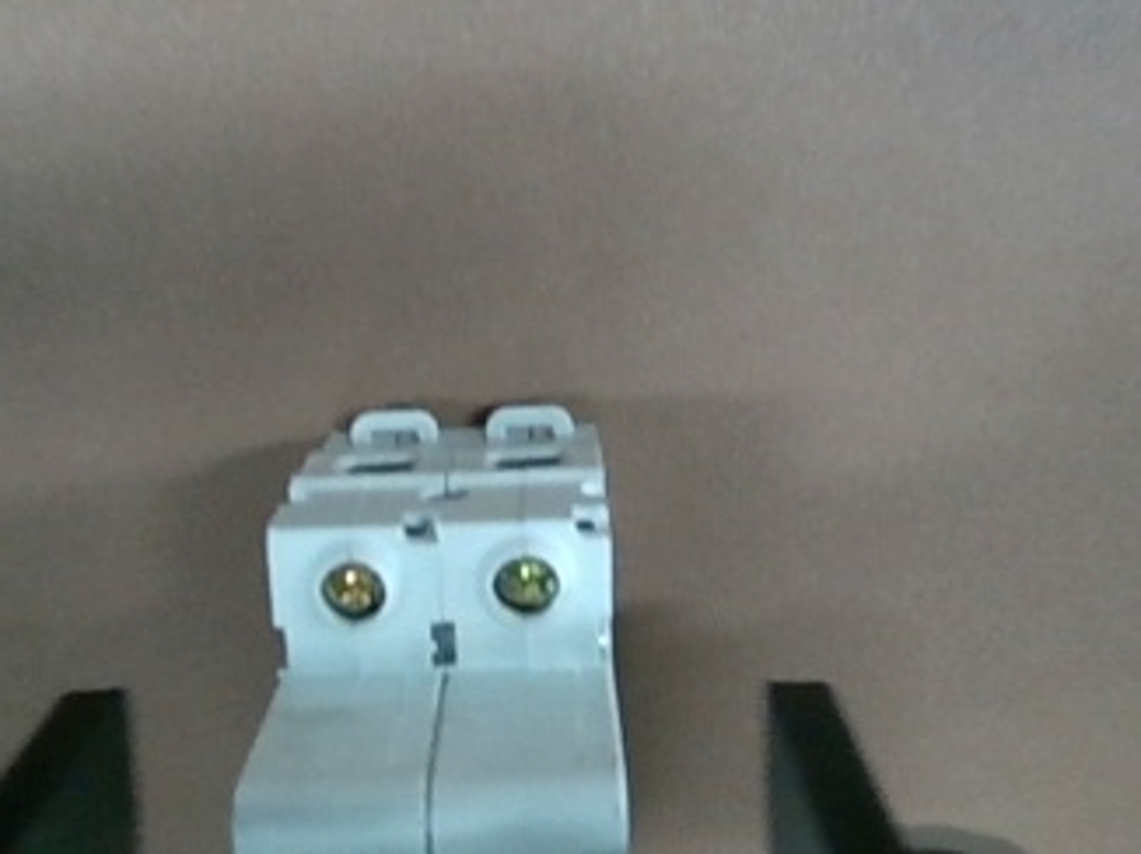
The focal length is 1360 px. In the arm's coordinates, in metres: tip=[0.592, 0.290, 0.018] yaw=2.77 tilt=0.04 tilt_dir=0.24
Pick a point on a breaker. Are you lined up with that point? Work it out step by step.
Breaker: pixel (432, 803)
Going straight down, the gripper lands at: (447, 733)
Gap right in the image ≈ 0.002 m
Gap up in the image ≈ 0.016 m (as if seen from straight overhead; perspective puts the point's pixel below the landing spot)
Image right, in the arm's axes = (cos(yaw), sin(yaw)) = (cos(2.77), sin(2.77)) = (-0.932, 0.363)
Image up, in the arm's axes = (-sin(yaw), cos(yaw)) = (-0.363, -0.932)
Move = gap right × image right + gap up × image up = 0.002 × (-0.932, 0.363) + 0.016 × (-0.363, -0.932) = (-0.008, -0.014) m
New position = tip + move = (0.592, 0.290) + (-0.008, -0.014) = (0.584, 0.276) m
Distance to move = √((-0.008)² + (-0.014)²) = 0.016 m
Lined up (within 0.02 m)? 0.016 < 0.02, so yes
